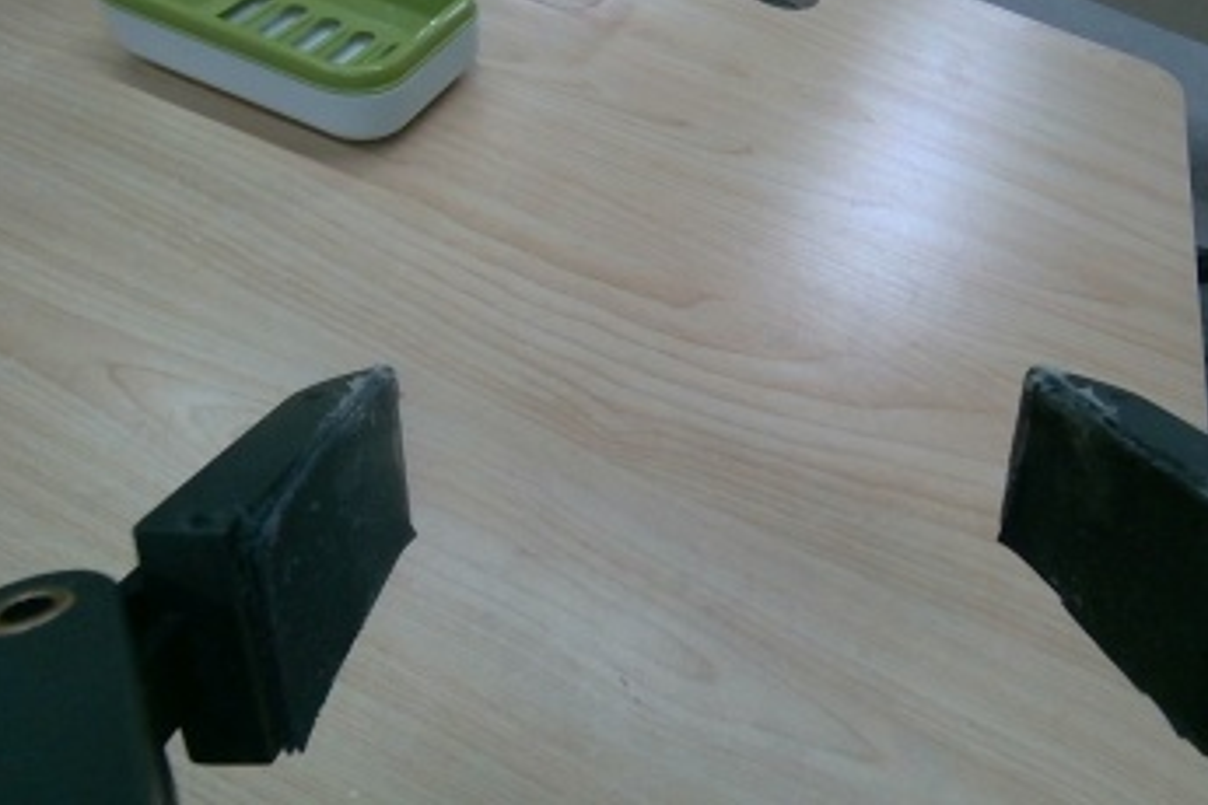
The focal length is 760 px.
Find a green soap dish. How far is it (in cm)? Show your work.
Position in the image: (302, 64)
Edge pixels: (131, 52), (474, 52)
Size in pixels = 474 − 131 = 343 px
Actual size ≈ 13.4 cm
Distance = focal length × actual size / size in pixels = 760 × 13.4 / 343 = 29.7 cm
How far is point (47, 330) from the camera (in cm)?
23.6
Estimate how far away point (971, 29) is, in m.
0.461
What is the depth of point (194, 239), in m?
0.266
